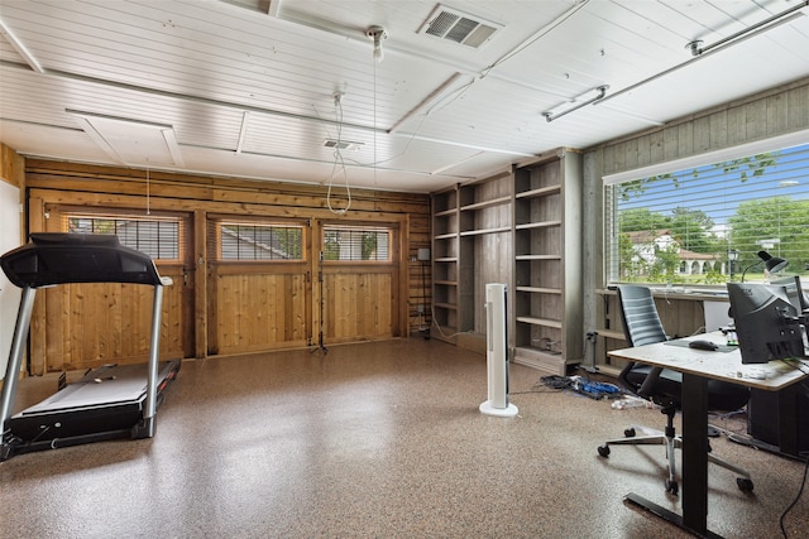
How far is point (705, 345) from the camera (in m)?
2.33
